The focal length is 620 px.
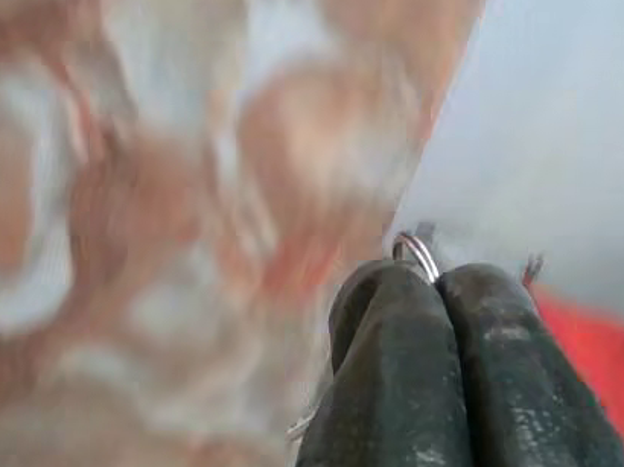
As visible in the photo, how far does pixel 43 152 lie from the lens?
16.8 cm

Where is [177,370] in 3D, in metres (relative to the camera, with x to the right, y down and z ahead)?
(-0.051, 0.053, 0.241)

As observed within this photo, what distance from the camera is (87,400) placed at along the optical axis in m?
0.219

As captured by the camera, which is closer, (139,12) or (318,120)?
(139,12)

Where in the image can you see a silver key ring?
(414, 253)

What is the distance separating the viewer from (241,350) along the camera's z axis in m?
0.260

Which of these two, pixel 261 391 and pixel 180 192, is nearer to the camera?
pixel 180 192

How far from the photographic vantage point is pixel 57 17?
0.153 meters

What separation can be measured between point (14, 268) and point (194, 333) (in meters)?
0.075

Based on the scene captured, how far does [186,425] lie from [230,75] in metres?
0.149

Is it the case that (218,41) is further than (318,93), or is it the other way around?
(318,93)

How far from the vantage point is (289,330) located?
0.276m

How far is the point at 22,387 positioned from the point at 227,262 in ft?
0.249

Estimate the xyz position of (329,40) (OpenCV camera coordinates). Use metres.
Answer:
(0.006, -0.066, 0.209)

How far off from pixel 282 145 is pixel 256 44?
0.127ft

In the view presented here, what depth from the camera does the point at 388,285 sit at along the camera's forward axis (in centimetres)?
8.0

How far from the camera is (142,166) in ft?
0.615

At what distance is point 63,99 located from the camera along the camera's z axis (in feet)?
0.537
